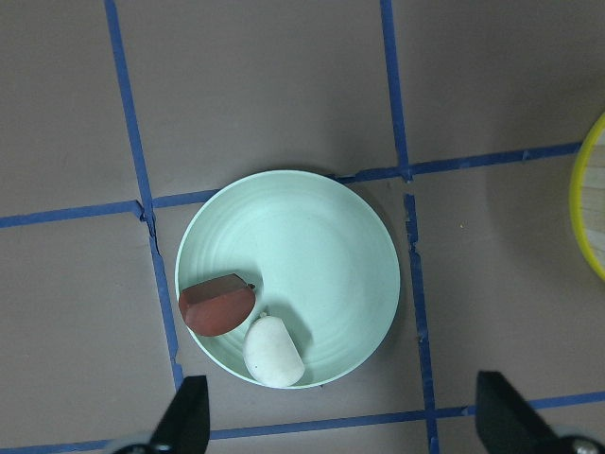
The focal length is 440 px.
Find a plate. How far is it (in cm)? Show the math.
Position in the image: (295, 232)
Edge pixels: (176, 265), (399, 291)
Size in pixels = √((399 - 176)² + (291 - 265)²) = 225 px
Physical size ≈ 20.5 cm
Distance from the camera = focal length × physical size / size in pixels = 440 × 20.5 / 225 = 40.1 cm
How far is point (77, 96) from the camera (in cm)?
40.3
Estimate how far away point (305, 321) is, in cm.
42.8
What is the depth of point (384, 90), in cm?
39.1
